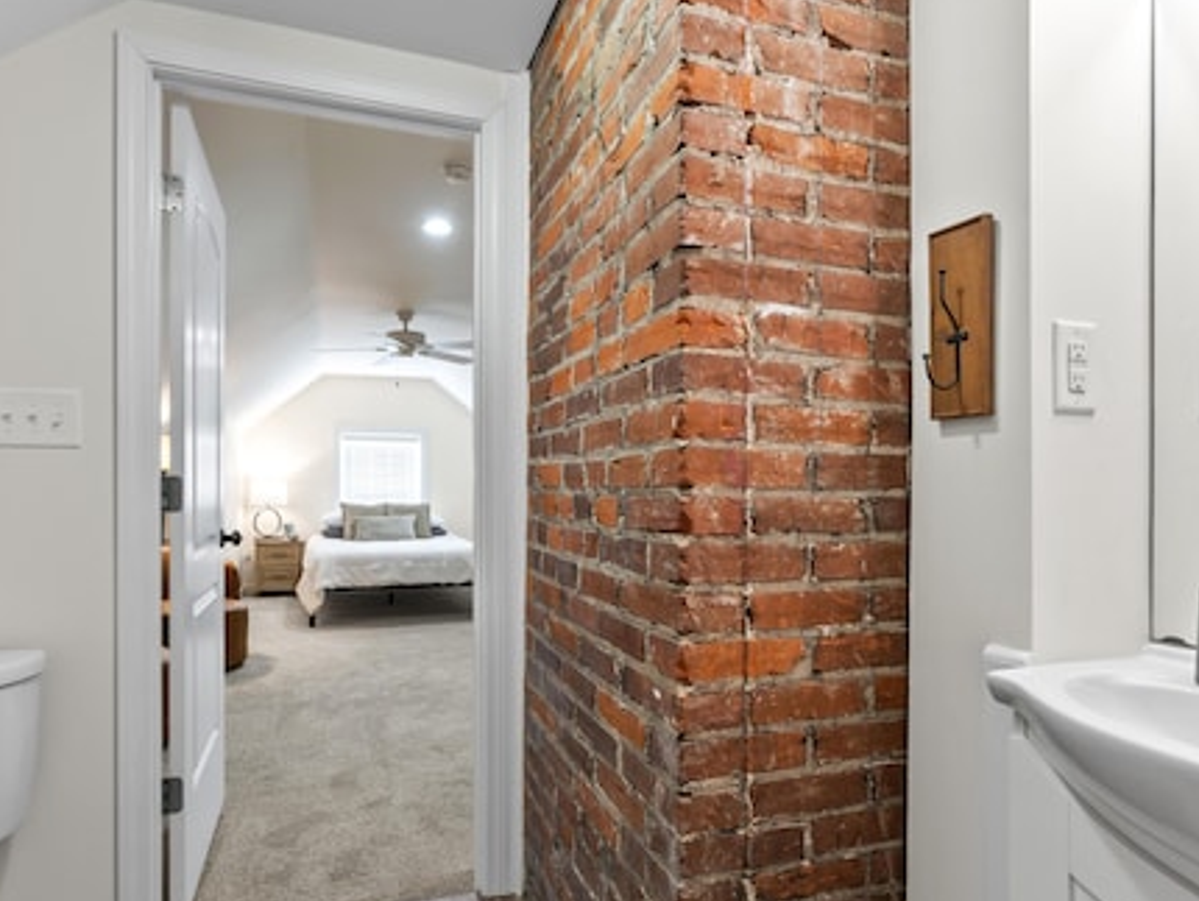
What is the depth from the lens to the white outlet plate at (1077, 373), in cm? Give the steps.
Edge pixels: (1074, 321), (1074, 415)
True size across the view ≈ 12.6 cm
Size in pixels = 415 - 321 = 94 px
Focal length ≈ 720 px
Distance from the camera = focal length × true size / size in pixels = 720 × 12.6 / 94 = 96.5 cm
